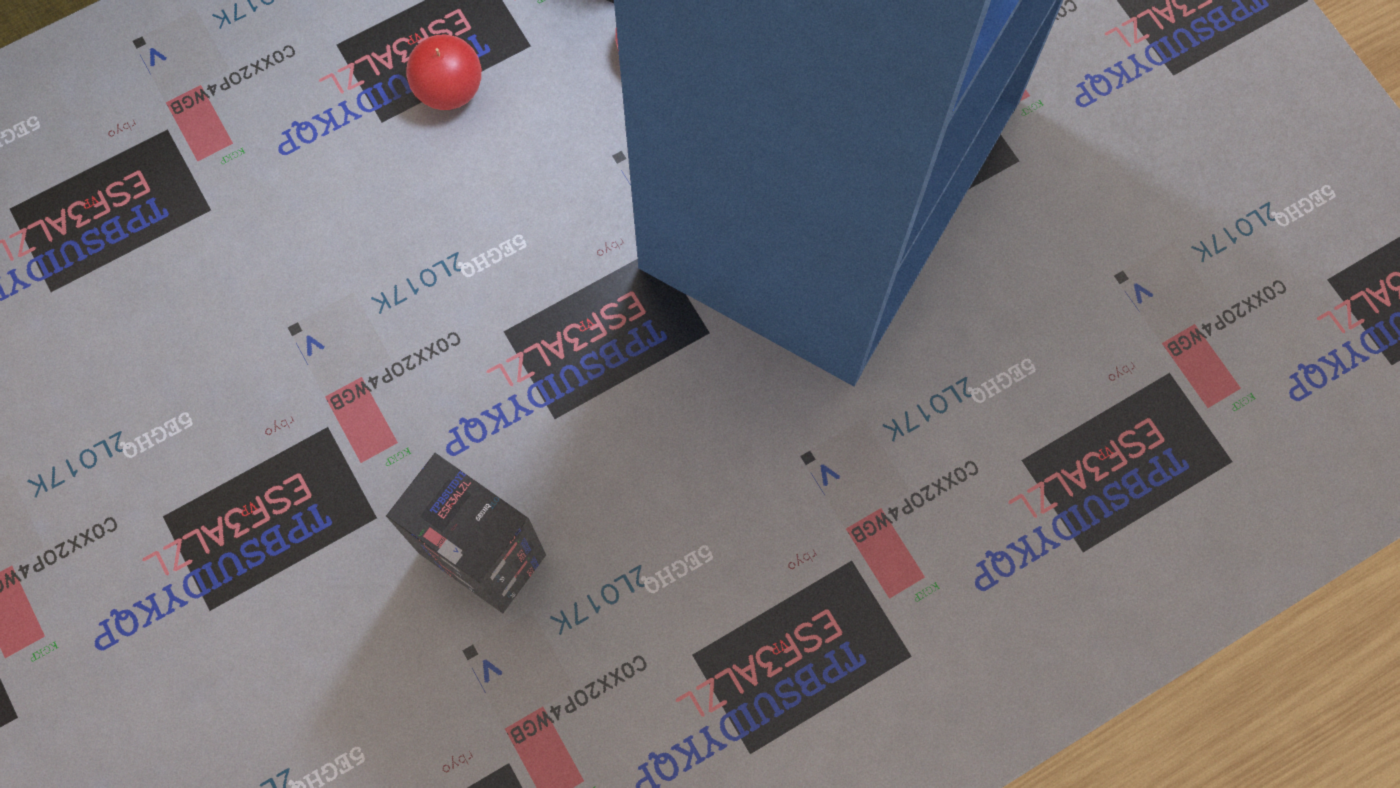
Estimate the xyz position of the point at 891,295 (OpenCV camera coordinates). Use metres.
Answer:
(0.170, -0.088, 1.375)

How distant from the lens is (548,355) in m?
1.37

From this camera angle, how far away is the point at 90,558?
4.323 feet

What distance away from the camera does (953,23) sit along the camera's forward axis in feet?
2.58

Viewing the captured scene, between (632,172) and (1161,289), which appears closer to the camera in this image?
(632,172)

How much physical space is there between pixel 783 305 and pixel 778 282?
0.04 m

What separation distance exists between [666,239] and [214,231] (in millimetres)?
429

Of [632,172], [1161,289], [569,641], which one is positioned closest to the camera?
[632,172]

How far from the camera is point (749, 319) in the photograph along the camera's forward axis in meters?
1.36

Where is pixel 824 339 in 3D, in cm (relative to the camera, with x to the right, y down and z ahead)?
(10.5, -4.6, 129.9)

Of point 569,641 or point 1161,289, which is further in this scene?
point 1161,289

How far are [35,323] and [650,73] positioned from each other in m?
0.68

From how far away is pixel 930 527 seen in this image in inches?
52.31

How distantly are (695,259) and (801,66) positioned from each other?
15.76 inches

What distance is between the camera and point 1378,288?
54.89 inches

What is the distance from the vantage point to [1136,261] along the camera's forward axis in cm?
140.1

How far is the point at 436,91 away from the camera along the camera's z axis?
4.570 ft

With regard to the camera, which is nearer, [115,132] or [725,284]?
[725,284]

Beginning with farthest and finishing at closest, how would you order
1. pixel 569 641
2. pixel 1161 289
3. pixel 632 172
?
pixel 1161 289 → pixel 569 641 → pixel 632 172

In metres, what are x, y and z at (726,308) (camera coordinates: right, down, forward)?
(0.023, -0.075, 1.364)

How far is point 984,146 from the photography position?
1418 millimetres

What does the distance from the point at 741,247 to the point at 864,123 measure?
0.30m

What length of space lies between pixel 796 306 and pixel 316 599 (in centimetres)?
47.4
